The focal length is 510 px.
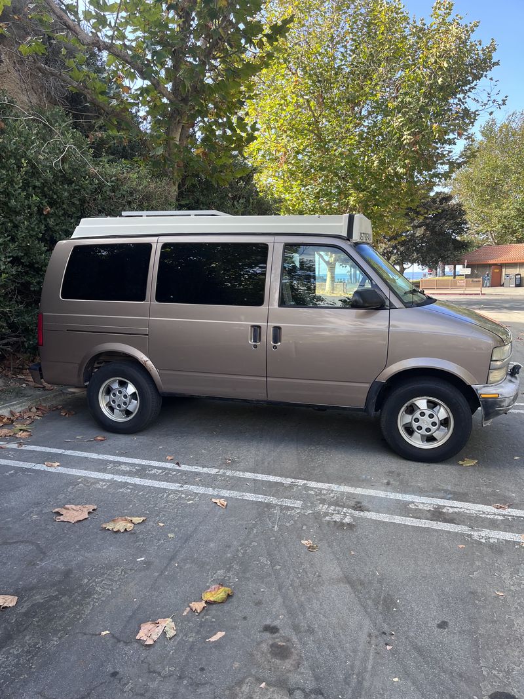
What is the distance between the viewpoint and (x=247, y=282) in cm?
514

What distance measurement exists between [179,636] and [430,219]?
138 ft

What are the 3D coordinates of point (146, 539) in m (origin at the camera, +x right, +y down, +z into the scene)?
(-0.79, 1.30, 3.47)

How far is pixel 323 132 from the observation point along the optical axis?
18.2 m

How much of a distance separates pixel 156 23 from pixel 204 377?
6.11 metres

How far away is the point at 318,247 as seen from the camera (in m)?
4.96

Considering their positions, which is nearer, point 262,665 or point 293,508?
point 262,665

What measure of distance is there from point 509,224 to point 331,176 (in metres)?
38.3

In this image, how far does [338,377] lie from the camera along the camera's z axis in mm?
4895

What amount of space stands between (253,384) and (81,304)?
220cm

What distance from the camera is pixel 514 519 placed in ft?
12.2

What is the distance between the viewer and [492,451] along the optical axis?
5105 mm

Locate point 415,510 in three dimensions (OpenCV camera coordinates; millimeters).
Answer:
(1174, 1227, 3867)

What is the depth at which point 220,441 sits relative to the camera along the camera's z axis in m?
5.45

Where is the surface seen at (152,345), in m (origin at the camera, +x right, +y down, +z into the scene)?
(-1.17, -0.04, 5.42)

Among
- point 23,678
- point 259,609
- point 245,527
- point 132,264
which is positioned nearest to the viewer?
point 23,678

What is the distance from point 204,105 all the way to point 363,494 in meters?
8.17

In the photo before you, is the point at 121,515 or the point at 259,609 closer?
the point at 259,609

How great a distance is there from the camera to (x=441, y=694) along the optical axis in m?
2.20

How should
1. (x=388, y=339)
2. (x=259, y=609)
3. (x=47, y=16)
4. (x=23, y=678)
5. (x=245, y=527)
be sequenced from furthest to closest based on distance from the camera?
(x=47, y=16) → (x=388, y=339) → (x=245, y=527) → (x=259, y=609) → (x=23, y=678)

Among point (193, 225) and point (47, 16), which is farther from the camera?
point (47, 16)

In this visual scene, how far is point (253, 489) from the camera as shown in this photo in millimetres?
4254

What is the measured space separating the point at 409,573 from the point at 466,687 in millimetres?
845
